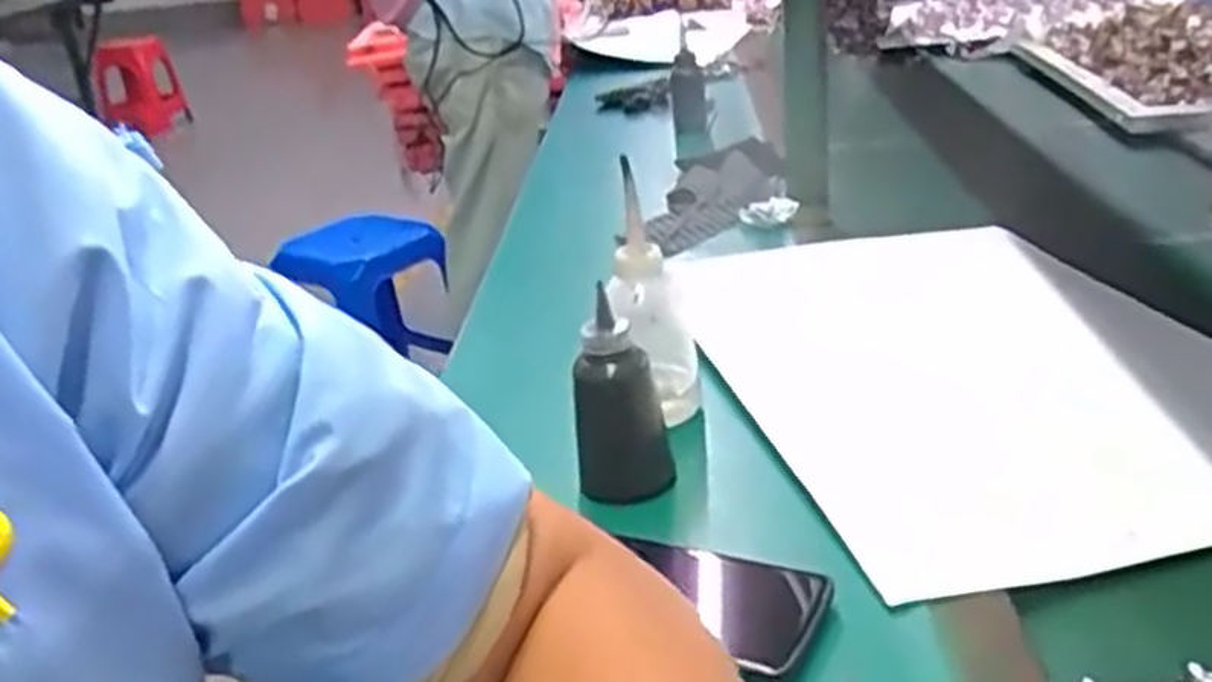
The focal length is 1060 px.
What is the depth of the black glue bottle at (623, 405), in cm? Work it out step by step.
Endpoints: (599, 280), (619, 504)
Physical size ≈ 13.8 cm
Size in the image = sqrt((619 - 599)^2 + (504 - 280)^2) = 225 px
Distance = focal length * physical size / size in the image = 1060 * 13.8 / 225 = 65.0 cm
